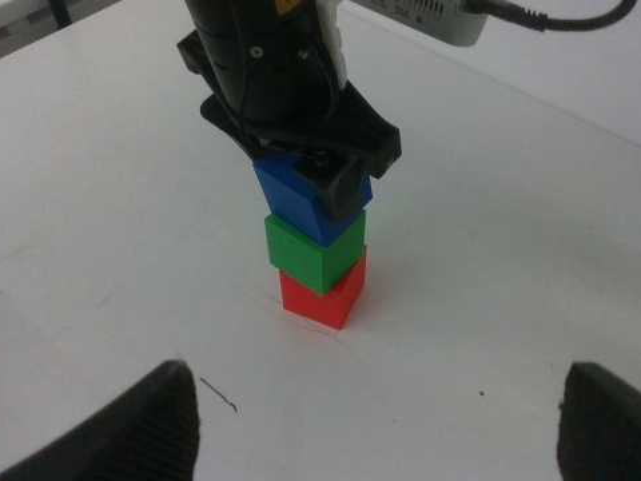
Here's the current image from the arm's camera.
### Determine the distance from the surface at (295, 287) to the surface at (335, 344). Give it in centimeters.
The surface at (295, 287) and the surface at (335, 344) sit about 5.4 centimeters from each other.

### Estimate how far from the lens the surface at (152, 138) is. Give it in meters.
The surface at (152, 138) lies at roughly 0.604 meters from the camera.

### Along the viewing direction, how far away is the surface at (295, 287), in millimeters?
The surface at (295, 287) sits 458 millimeters from the camera.

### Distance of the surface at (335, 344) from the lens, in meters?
The estimated depth of the surface at (335, 344) from the camera is 0.464 meters.

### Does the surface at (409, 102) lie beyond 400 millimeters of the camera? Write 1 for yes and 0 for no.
1

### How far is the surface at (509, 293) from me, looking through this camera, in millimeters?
The camera sees the surface at (509, 293) at a depth of 492 millimeters.

